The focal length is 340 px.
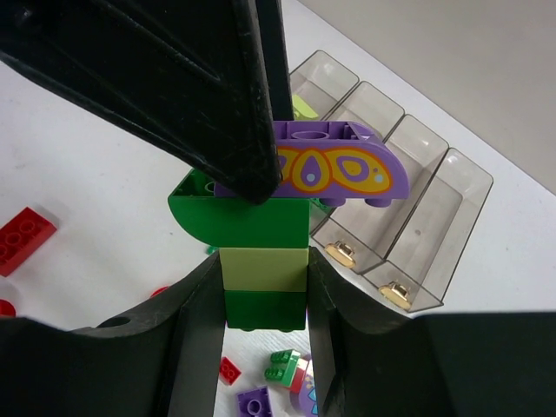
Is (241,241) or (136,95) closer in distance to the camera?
(136,95)

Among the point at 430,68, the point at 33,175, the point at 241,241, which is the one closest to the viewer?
the point at 241,241

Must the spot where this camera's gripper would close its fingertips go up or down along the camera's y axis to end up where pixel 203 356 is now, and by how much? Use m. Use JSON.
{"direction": "down", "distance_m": 0.021}

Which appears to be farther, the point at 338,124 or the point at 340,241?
the point at 340,241

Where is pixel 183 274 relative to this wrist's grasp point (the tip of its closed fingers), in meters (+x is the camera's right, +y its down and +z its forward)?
(-0.102, 0.051, 0.232)

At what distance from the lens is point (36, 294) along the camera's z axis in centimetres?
33.8

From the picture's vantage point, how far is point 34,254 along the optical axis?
0.352 metres

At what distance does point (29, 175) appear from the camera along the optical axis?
1.259 ft

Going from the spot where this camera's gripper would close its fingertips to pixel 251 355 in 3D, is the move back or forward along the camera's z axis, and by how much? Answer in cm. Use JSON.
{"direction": "forward", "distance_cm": 21.4}

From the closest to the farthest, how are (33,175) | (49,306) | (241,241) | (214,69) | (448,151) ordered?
(214,69) < (241,241) < (49,306) < (33,175) < (448,151)

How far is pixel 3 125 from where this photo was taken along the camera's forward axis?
40.0cm

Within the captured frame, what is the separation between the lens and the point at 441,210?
0.510 meters

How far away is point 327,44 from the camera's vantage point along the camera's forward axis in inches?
23.67

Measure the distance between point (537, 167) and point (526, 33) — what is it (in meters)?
0.224

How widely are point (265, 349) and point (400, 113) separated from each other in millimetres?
369

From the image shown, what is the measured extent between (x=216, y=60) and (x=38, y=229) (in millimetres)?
352

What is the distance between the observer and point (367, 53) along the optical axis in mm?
618

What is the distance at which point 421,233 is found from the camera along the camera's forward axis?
484mm

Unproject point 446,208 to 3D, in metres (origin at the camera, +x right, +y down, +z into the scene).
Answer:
(0.250, -0.003, 0.513)

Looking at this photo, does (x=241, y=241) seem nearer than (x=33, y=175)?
Yes

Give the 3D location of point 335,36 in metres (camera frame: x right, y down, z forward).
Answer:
(0.101, -0.314, 0.615)

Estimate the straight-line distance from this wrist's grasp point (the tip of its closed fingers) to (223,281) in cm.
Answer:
2.7

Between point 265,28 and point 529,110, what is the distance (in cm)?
56.0

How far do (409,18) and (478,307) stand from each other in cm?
44.4

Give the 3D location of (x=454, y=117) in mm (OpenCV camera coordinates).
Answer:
(309, -164, 601)

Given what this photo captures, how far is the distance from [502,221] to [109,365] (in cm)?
60.9

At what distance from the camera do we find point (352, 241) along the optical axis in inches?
15.21
